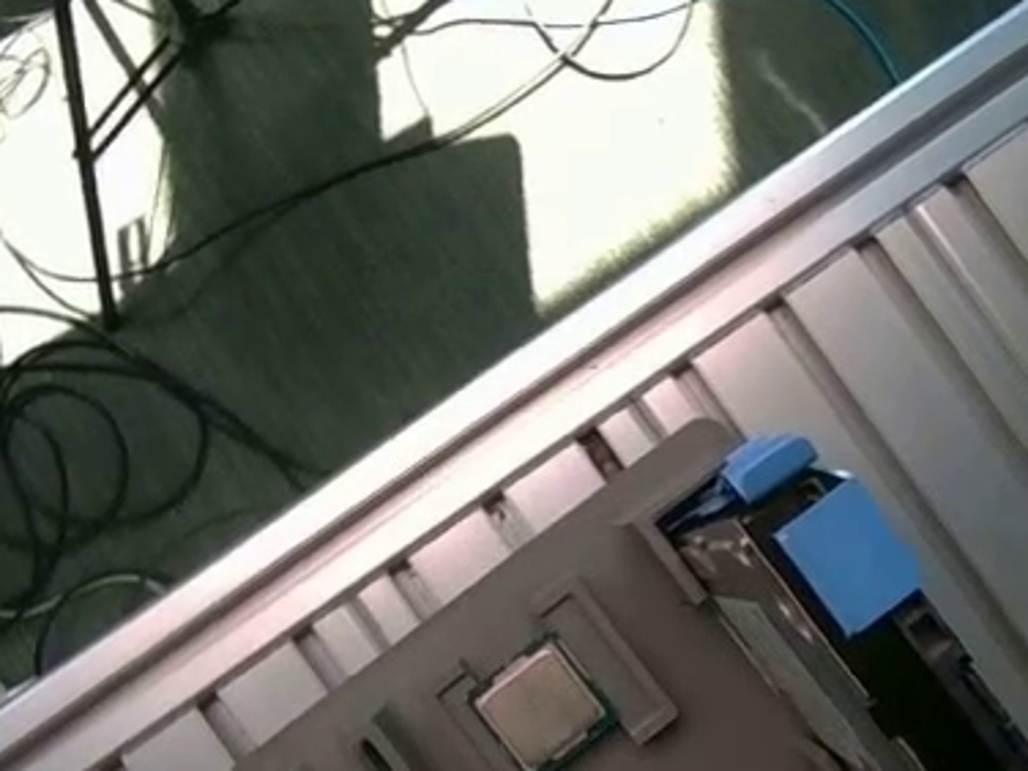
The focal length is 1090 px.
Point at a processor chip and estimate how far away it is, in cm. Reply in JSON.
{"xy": [539, 704], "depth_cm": 35.3}
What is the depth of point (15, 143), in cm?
120.9
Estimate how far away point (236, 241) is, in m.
1.214
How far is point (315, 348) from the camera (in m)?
1.212
